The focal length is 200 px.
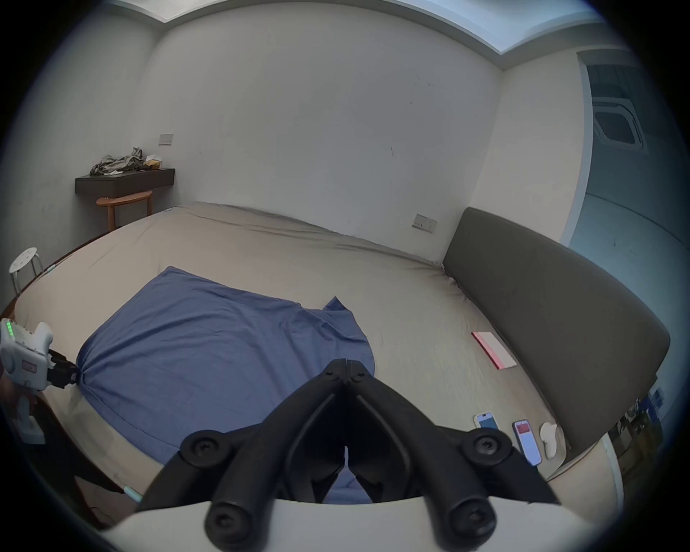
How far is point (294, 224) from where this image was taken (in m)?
1.268

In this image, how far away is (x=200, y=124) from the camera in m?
0.992

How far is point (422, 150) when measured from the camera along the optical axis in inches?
44.93

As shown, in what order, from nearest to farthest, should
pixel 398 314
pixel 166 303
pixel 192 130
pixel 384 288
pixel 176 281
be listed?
pixel 166 303, pixel 176 281, pixel 398 314, pixel 384 288, pixel 192 130

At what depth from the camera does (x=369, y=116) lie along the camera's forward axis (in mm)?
1051

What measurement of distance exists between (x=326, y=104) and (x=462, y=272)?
1402mm

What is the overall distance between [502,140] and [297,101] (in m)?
1.421

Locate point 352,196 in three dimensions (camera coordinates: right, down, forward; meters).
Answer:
(0.052, -0.531, 1.299)

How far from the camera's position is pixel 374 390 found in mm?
78

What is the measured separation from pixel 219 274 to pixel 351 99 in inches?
50.62

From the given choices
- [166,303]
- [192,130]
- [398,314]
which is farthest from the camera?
[192,130]

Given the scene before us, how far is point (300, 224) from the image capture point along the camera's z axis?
1293 millimetres

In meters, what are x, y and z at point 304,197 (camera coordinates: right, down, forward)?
(-0.266, -0.535, 1.298)

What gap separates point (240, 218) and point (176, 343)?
975mm

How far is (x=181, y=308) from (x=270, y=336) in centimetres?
25.8

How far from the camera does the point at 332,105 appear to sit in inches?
39.89

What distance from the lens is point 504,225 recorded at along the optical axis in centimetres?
87.0

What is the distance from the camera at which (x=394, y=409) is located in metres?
0.065

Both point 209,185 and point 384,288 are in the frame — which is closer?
point 384,288

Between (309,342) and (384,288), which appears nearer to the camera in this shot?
(309,342)

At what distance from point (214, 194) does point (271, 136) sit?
604 mm

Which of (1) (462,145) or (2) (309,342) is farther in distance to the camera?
(1) (462,145)

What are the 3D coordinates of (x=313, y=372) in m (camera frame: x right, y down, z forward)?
(-0.066, 0.203, 0.402)
